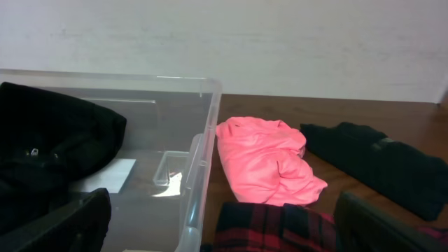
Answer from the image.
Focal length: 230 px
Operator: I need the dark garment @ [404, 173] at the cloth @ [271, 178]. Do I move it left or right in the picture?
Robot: left
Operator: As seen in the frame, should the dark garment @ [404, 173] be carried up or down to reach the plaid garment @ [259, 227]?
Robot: down
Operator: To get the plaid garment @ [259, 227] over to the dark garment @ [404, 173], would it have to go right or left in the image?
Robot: right
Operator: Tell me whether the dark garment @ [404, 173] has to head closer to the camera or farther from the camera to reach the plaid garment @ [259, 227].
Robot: closer
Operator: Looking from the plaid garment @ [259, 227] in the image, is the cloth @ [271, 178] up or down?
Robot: up
